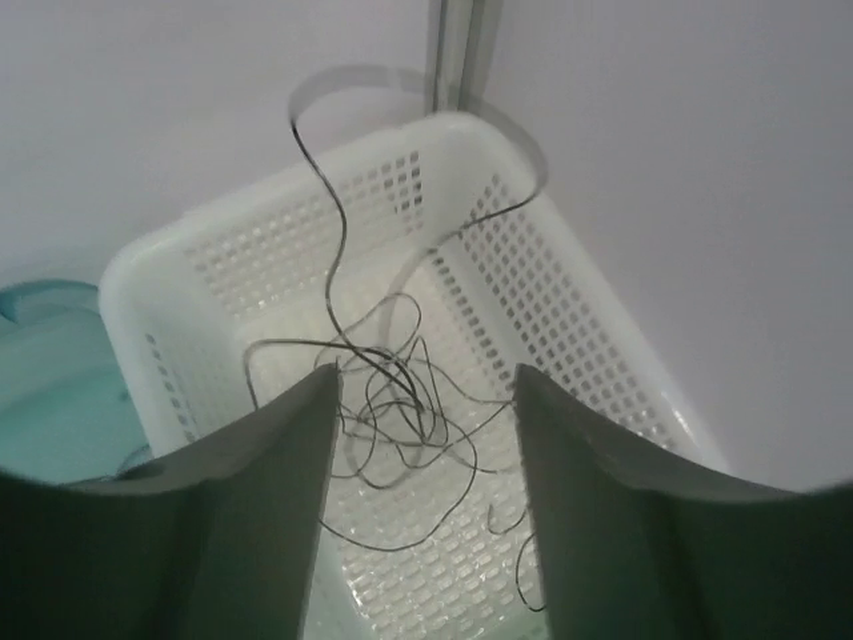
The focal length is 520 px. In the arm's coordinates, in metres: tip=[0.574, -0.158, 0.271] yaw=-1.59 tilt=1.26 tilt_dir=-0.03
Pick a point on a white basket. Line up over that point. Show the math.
White basket: at (511, 294)
Where the gripper would land: (417, 475)
Gap right in the image: about 0.072 m
Gap up in the image: about 0.134 m
Image right, in the arm's axes = (cos(yaw), sin(yaw)) = (cos(-1.59), sin(-1.59)) = (-0.019, -1.000)
Image up, in the arm's axes = (-sin(yaw), cos(yaw)) = (1.000, -0.019)
Move = gap right * image right + gap up * image up = 0.072 * (-0.019, -1.000) + 0.134 * (1.000, -0.019) = (0.133, -0.075) m
Target = tip + move = (0.574, -0.158) + (0.133, -0.075) = (0.707, -0.233) m
Length of the move = sqrt(0.133^2 + (-0.075)^2) = 0.153 m
Lined up to begin with (within 0.02 m)? 0.153 >= 0.02, so no
